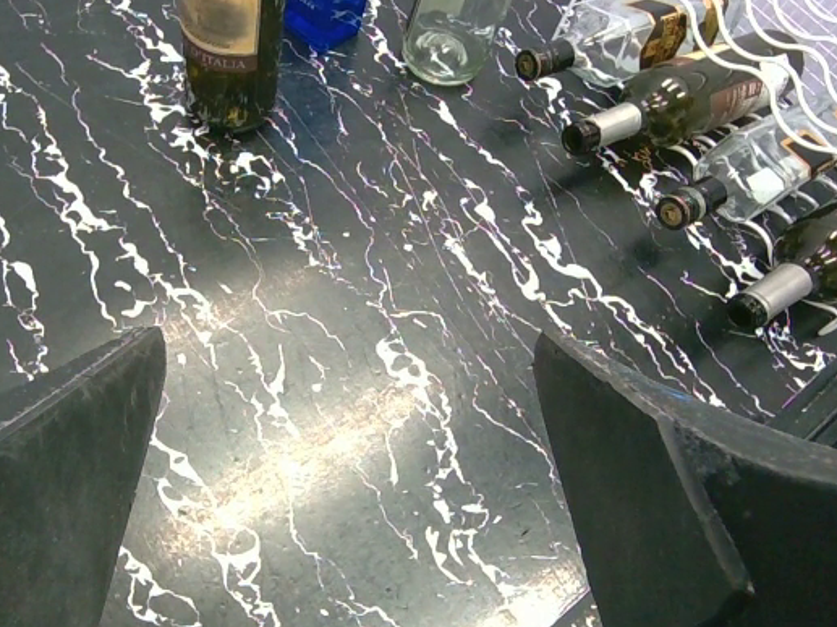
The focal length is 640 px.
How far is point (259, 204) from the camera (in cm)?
48.9
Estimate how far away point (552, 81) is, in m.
0.630
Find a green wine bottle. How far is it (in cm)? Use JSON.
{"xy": [831, 255], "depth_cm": 49.0}
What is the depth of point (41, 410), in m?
0.092
